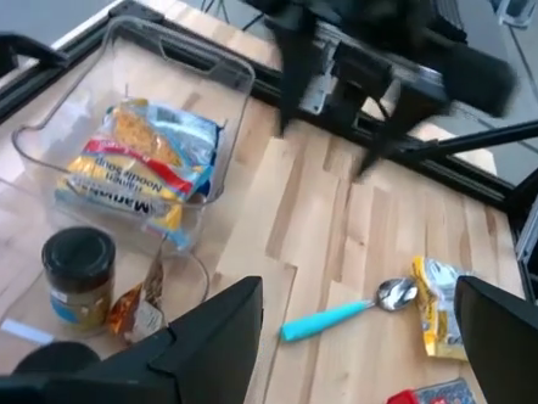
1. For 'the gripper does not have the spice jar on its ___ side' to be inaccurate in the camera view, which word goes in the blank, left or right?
left
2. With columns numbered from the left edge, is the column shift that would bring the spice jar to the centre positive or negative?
positive
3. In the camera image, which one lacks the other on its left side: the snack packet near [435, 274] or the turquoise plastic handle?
the turquoise plastic handle
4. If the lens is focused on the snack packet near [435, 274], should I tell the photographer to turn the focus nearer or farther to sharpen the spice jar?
nearer
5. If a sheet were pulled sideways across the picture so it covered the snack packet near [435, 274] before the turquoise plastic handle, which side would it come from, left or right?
right
